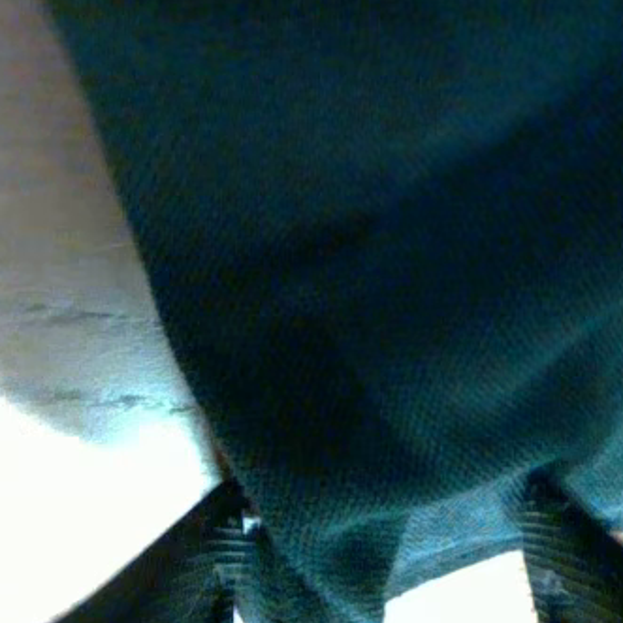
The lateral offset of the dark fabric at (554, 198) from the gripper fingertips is 0.8 inches right.
